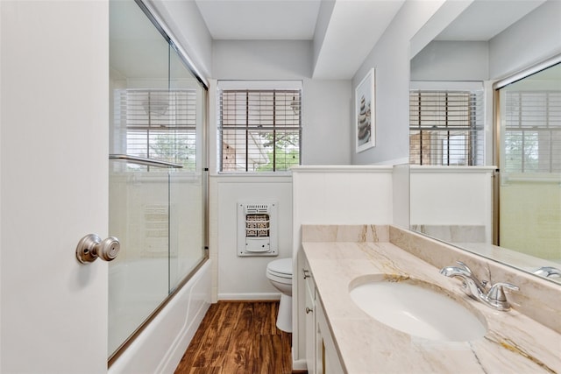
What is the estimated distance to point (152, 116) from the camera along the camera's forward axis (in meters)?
1.38

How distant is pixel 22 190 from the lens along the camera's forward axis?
499 millimetres

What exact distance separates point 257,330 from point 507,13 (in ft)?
6.98

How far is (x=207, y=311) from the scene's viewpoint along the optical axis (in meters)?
2.22

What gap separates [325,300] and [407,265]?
19.6 inches

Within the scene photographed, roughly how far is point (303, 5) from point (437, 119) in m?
1.46

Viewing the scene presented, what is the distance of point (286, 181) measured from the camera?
242 centimetres

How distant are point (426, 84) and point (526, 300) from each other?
92cm

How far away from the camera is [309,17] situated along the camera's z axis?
211 cm

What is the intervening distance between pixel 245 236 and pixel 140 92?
148cm

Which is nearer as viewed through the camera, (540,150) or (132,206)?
(540,150)

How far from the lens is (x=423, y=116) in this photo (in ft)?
4.01

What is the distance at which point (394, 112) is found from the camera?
1.55 m

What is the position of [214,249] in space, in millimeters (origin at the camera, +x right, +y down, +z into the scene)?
(-605, 569, 2387)

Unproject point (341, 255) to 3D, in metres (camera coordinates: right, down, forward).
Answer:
(0.29, 0.32, 1.23)

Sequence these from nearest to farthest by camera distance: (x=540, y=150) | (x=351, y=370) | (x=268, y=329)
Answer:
(x=351, y=370) → (x=540, y=150) → (x=268, y=329)

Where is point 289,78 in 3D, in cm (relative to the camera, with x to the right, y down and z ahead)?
(9, -102, 245)

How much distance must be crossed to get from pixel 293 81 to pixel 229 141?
0.84m

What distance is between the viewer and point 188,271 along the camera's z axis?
6.32 feet

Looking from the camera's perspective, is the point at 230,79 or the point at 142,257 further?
the point at 230,79

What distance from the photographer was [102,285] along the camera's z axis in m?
0.73

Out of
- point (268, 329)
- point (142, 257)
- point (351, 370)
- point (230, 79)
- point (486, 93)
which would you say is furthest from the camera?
point (230, 79)

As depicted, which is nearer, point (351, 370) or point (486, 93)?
point (351, 370)
